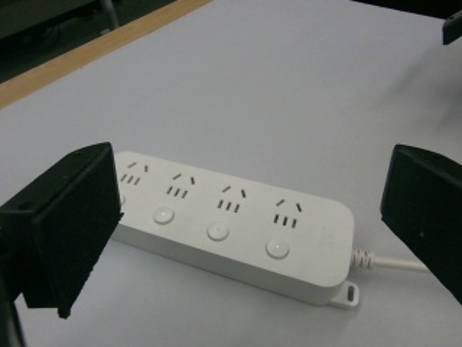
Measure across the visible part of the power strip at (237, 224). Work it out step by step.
True size ≈ 7.2 cm
Endpoints: (225, 275), (248, 181)
Size in the image = √((248 - 225)² + (275 - 181)²) = 97 px
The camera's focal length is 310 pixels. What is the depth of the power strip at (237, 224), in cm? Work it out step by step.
Distance = focal length · true size / size in the image = 310 · 7.2 / 97 = 23.0 cm
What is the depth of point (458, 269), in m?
0.07
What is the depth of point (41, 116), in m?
0.37
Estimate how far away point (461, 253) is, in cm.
7.1
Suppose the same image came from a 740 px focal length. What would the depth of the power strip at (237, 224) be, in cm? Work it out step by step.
Distance = focal length · true size / size in the image = 740 · 7.2 / 97 = 54.9 cm
